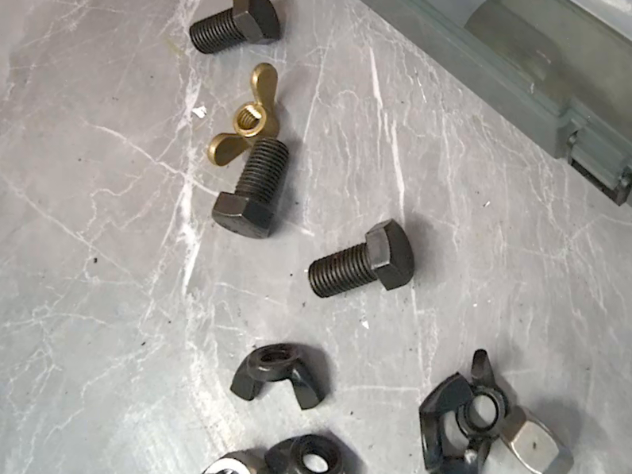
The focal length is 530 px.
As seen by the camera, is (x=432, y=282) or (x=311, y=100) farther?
(x=311, y=100)

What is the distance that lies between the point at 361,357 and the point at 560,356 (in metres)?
0.08

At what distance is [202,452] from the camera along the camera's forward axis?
0.25 meters

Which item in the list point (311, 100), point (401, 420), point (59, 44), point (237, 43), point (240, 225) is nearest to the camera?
point (401, 420)

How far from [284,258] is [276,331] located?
0.098 feet

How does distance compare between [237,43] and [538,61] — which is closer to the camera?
[538,61]

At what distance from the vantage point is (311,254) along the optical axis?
249 mm

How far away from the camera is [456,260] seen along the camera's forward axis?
0.22 metres

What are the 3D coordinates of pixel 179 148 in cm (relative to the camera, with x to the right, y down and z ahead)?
(-6.2, -4.2, 29.3)

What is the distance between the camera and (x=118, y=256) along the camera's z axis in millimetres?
290

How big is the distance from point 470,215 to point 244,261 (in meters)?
0.10

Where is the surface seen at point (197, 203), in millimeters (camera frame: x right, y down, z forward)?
(-51, -16, 280)

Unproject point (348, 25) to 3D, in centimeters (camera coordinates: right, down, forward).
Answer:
(1.7, -10.0, 27.2)

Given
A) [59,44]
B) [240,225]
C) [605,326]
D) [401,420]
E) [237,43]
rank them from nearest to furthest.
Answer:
[605,326], [401,420], [240,225], [237,43], [59,44]

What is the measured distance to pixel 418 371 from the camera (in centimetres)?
21.7

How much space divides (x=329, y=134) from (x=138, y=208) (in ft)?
0.32

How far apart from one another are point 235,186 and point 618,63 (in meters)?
0.18

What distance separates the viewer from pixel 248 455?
0.24m

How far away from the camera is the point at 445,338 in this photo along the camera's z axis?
21.5 cm

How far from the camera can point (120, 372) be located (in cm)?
27.3

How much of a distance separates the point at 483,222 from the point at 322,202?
0.07 m

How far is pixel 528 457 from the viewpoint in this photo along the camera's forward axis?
17.1cm

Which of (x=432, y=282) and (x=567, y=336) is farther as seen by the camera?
(x=432, y=282)
